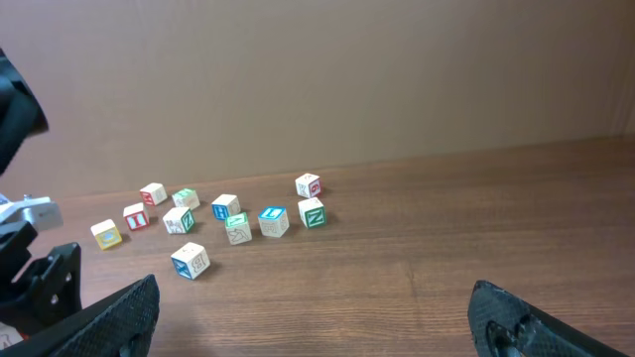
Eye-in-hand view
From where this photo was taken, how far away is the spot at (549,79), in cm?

53.9

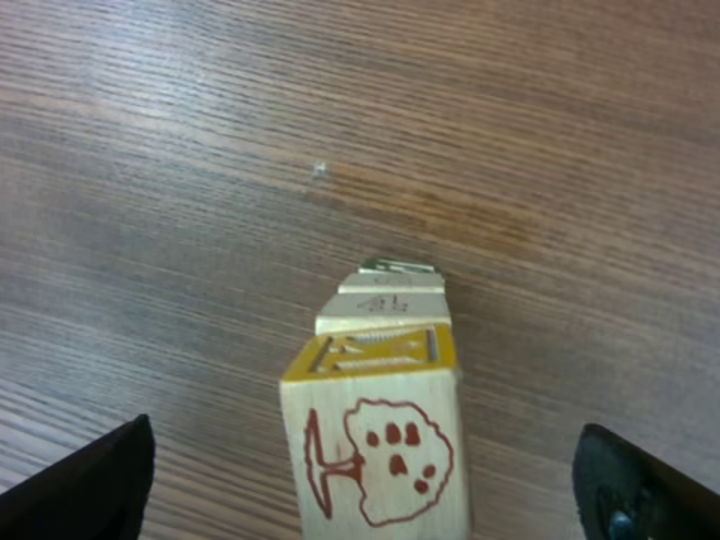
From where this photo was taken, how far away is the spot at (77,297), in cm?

21.7

